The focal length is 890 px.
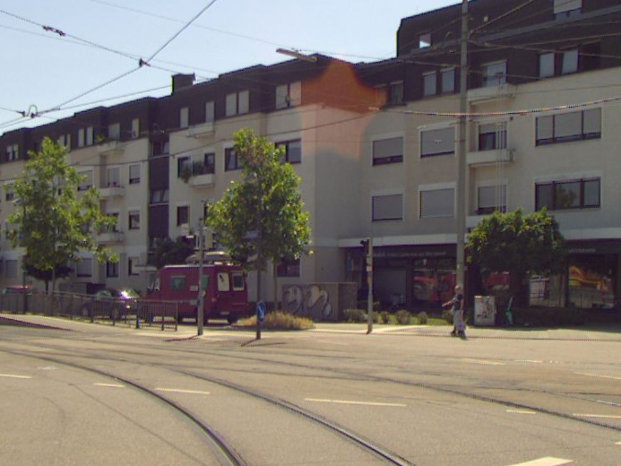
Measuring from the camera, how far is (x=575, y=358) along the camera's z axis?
19397 mm

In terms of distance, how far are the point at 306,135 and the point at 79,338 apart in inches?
883

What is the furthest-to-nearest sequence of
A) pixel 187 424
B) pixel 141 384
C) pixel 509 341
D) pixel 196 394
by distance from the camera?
1. pixel 509 341
2. pixel 141 384
3. pixel 196 394
4. pixel 187 424

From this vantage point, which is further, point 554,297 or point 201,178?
point 201,178

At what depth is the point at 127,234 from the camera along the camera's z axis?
54.7 meters

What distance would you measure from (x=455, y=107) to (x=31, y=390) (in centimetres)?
3269

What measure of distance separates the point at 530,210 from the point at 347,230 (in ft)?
31.3

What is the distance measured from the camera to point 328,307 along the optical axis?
1482 inches

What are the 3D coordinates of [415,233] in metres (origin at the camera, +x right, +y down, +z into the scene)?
(4.68, 0.04, 41.20)

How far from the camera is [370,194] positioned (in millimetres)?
46109

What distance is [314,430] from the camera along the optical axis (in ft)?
30.4

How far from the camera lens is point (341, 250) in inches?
1779

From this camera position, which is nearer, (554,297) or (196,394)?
(196,394)

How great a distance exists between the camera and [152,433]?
889cm

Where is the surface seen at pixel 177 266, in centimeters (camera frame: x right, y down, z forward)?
(-568, 138, 3751)

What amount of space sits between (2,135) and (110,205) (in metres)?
15.0

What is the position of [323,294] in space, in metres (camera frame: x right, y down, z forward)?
(0.47, 2.50, 37.83)

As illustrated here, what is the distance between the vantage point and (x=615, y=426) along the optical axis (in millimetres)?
10106

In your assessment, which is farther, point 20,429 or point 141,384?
point 141,384

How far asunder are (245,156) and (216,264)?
457cm

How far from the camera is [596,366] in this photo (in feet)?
57.5

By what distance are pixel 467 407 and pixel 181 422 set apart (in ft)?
12.5

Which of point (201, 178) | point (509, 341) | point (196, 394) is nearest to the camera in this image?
point (196, 394)
